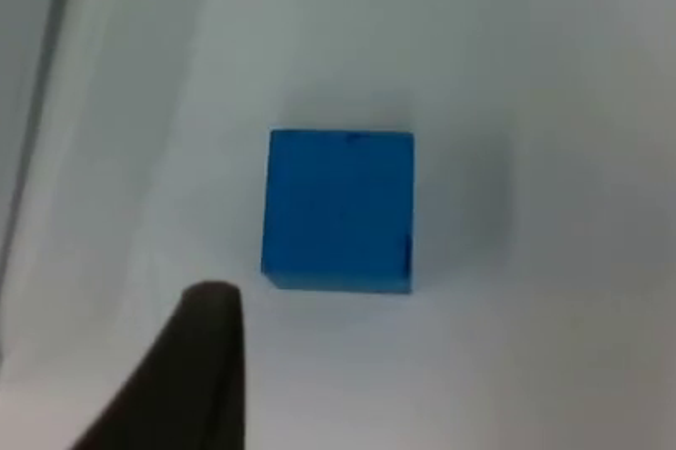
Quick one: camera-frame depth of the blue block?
0.342 m
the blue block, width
0.050 m
